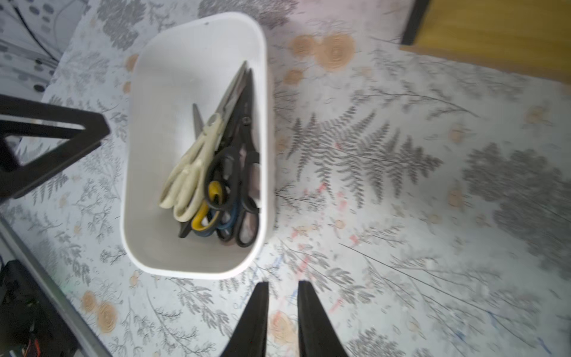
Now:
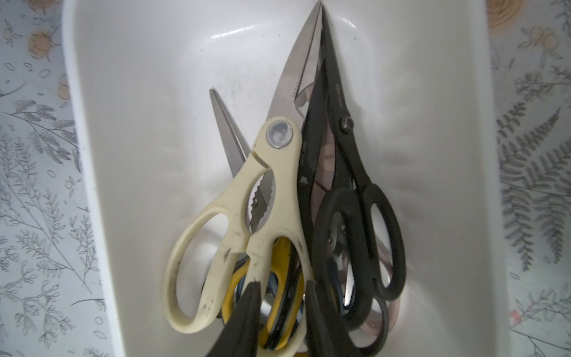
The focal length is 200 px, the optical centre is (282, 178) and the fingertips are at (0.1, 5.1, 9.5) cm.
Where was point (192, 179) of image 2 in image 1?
[178, 145]
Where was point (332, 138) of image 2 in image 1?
[238, 126]
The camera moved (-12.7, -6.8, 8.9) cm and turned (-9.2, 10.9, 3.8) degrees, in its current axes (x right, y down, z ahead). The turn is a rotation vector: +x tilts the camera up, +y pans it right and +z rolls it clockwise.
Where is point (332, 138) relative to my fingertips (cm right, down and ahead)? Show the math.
In image 1: (238, 126)
Lens distortion: small
With the camera's turn undone = (238, 126) rotated by (9.2, -10.9, -3.8) degrees = (187, 90)
Disparity in x = 187 - 332 = -145 px
Pixels from centre = 187 - 282 = -95 px
Depth = (focal length · move right - pixels from centre · move ahead) / disparity = (200 · (-12.7) - (-95) · 8.9) / (-145) = (-2540 - (-845.5)) / (-145) = -1694.5 / (-145) = 11.7 cm
Right of the camera = (x - centre x) · depth / focal length = (332 - 282) · 11.7 / 200 = 2.9 cm
Down from the camera = (y - centre y) · depth / focal length = (138 - 178) · 11.7 / 200 = -2.3 cm
Offset = (right, down, depth) - fingertips = (2.9, -2.3, 11.7) - (0.1, 5.1, 9.5) = (2.8, -7.4, 2.2) cm
Between the fingers? no
